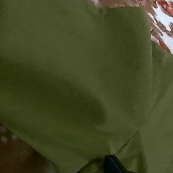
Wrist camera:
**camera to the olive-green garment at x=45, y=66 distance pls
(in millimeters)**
120 mm

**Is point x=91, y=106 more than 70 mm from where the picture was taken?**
yes

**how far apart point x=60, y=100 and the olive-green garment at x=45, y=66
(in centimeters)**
3.0 cm

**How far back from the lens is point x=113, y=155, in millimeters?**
108 mm

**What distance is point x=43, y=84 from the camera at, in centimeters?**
11.7 cm

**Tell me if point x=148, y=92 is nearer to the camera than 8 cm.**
no

